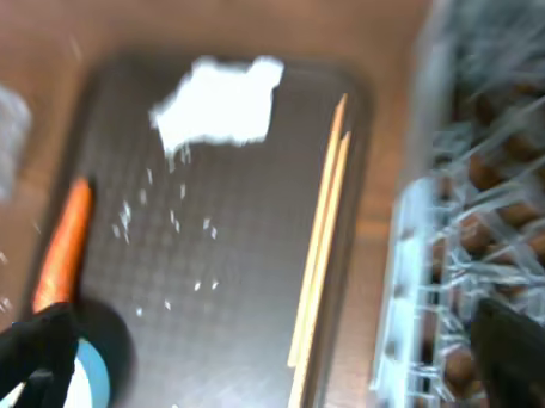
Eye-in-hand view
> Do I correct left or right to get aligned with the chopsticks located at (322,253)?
right
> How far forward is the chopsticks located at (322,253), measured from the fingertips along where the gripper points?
approximately 8.5 in
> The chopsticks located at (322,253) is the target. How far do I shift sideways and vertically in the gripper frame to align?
right 1.5 in and down 4.7 in
